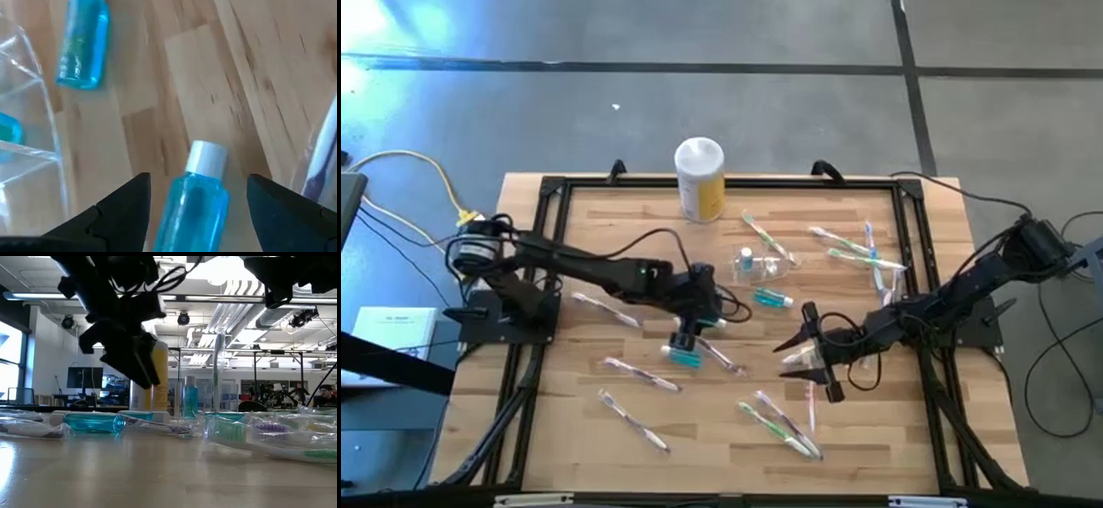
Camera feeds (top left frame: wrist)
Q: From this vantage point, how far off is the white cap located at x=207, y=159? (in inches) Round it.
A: The camera is separated from the white cap located at x=207, y=159 by 6 inches.
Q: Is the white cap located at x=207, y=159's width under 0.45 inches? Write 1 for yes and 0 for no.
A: 0
